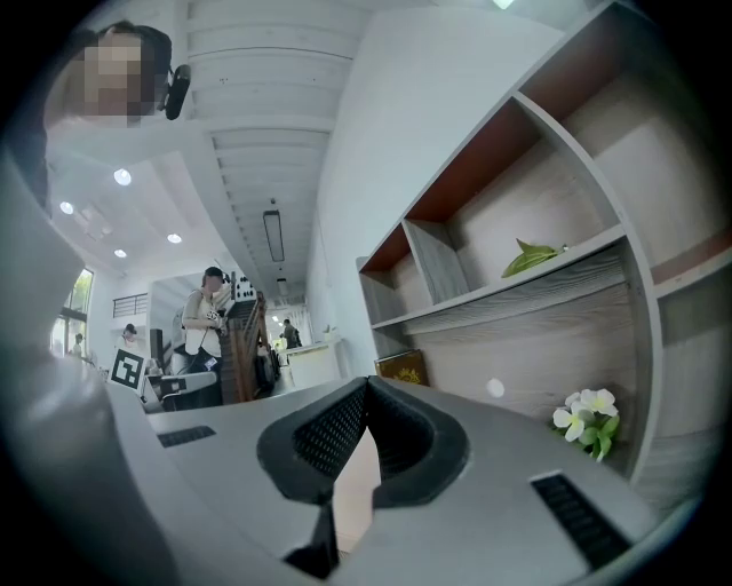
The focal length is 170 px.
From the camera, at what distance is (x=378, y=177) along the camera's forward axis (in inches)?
27.40

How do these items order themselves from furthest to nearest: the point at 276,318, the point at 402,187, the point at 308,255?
1. the point at 276,318
2. the point at 308,255
3. the point at 402,187

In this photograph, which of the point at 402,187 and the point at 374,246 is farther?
the point at 374,246

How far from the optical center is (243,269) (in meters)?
2.858

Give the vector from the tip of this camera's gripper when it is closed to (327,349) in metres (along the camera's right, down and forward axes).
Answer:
(-0.263, 0.342, 1.040)

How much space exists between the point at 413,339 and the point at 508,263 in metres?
0.394

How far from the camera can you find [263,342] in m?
3.665

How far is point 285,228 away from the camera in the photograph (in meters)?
2.487

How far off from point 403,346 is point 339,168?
1307 mm

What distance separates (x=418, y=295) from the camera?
1.793 feet

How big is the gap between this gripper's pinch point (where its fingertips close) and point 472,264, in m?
0.368

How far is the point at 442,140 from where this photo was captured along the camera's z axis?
367mm

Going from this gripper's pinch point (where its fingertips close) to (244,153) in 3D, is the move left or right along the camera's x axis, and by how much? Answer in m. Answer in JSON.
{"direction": "left", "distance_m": 1.192}

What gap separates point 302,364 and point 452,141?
1284mm

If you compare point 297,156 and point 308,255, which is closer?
point 297,156

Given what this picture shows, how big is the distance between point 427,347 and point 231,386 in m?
2.780

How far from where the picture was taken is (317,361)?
42.17 inches

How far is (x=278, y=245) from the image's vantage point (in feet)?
7.584

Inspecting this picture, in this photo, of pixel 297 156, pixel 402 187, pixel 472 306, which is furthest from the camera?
pixel 297 156

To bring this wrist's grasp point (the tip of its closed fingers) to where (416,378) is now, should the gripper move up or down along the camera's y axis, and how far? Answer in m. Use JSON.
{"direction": "down", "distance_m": 0.226}

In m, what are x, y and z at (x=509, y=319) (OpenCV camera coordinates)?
(0.285, 0.055, 0.286)

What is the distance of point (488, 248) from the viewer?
31.4cm

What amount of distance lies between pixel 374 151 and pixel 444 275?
719 millimetres

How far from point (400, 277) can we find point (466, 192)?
36.2cm

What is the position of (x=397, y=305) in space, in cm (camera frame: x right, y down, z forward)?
(11.3, 4.6, 63.4)

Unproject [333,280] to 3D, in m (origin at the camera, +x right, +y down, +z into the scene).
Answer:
(-0.321, -0.110, 1.638)
